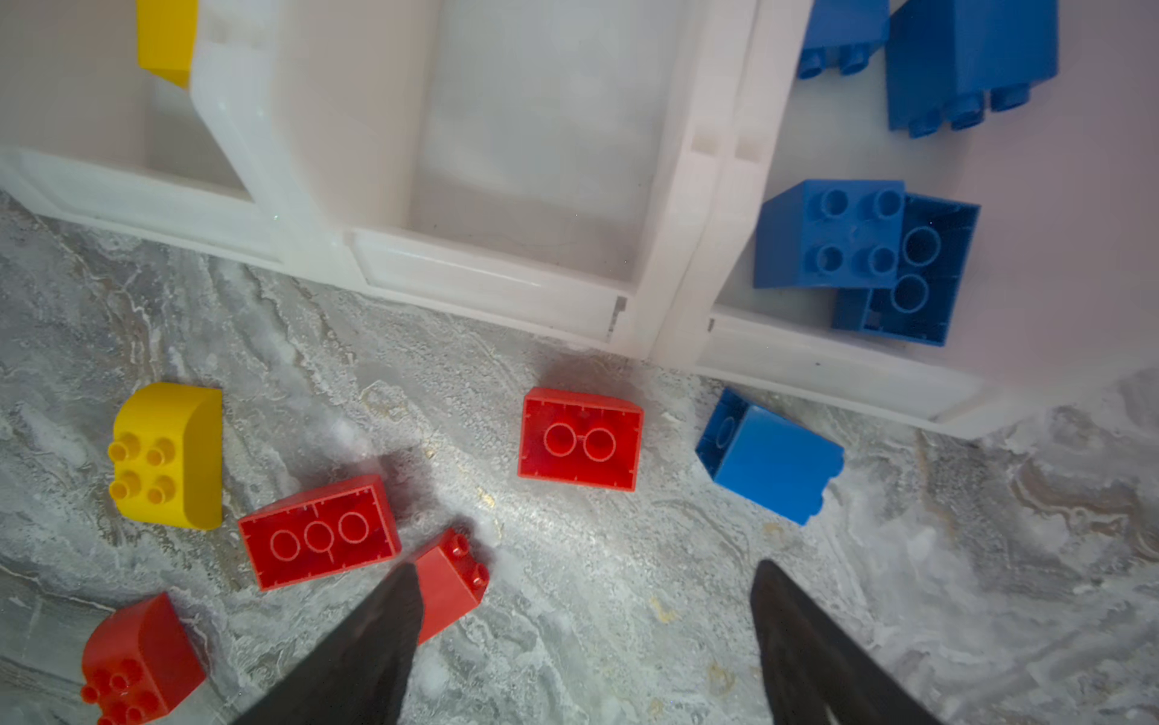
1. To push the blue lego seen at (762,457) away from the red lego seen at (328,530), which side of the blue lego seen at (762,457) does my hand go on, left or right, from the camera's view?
Left
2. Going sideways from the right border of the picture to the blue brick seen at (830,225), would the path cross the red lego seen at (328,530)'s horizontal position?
No
